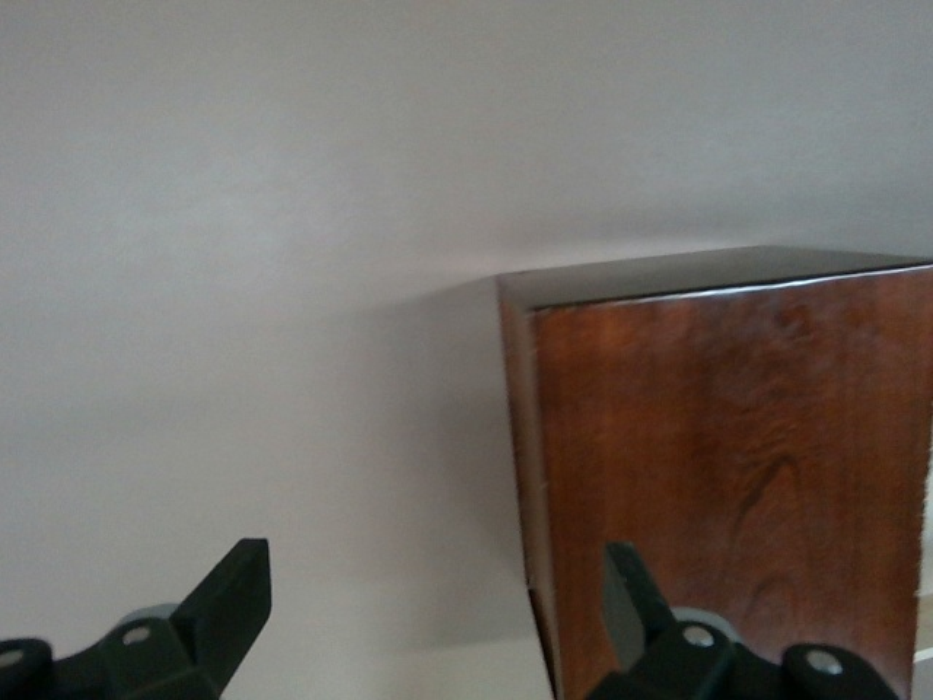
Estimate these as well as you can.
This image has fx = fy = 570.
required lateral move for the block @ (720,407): Right
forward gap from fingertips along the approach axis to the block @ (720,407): 19.2 centimetres
